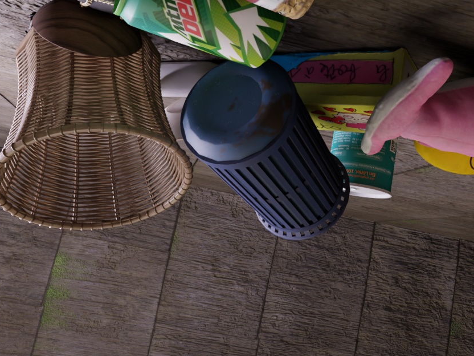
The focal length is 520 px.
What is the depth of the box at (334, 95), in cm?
68.8
